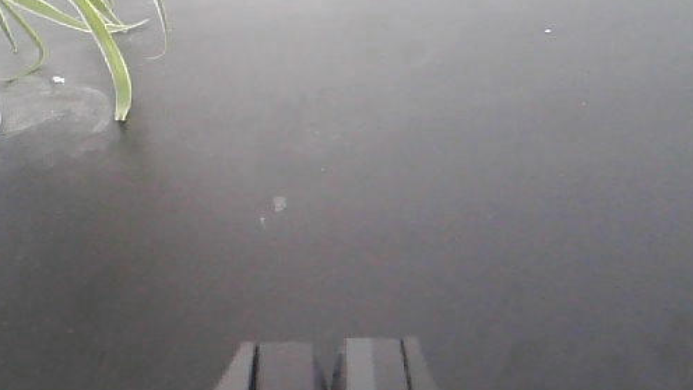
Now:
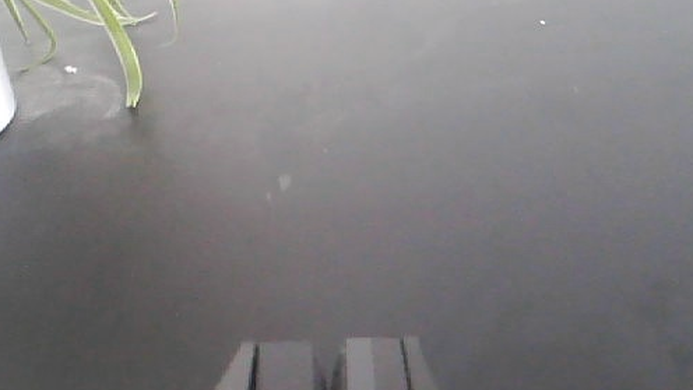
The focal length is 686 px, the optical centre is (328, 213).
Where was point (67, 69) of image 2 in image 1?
[55, 79]
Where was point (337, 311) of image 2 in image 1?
[337, 346]
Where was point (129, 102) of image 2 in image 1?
[118, 115]
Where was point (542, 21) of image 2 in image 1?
[548, 29]
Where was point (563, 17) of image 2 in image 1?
[570, 25]
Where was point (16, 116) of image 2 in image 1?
[0, 130]
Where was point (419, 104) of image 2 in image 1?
[422, 118]
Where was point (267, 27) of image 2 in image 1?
[263, 34]
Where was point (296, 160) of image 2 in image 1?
[294, 178]
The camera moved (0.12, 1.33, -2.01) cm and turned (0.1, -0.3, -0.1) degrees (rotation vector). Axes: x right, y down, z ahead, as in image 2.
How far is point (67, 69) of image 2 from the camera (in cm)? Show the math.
Match in image 1: (55, 79)
Lens distortion: small
Corrected for the turn = (55, 79) rotated by (-0.1, 0.3, 0.1) degrees = (59, 80)
Parallax in y = 80 - 69 = 11 px
Pixels from centre = 80 - 213 = -133 px
Depth = (focal length * move down - pixels from centre * move ahead) / parallax = (686 * 1.33 - (-133) * (-2.01)) / 11 = (912.38 - 267.33) / 11 = 645.05 / 11 = 58.6 cm
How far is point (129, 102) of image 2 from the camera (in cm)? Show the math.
Match in image 1: (118, 115)
Lens distortion: small
Corrected for the turn = (118, 115) rotated by (-0.1, 0.3, 0.1) degrees = (122, 116)
Parallax in y = 116 - 102 = 14 px
Pixels from centre = 116 - 213 = -97 px
Depth = (focal length * move down - pixels from centre * move ahead) / parallax = (686 * 1.33 - (-97) * (-2.01)) / 14 = (912.38 - 194.97) / 14 = 717.41 / 14 = 51.2 cm
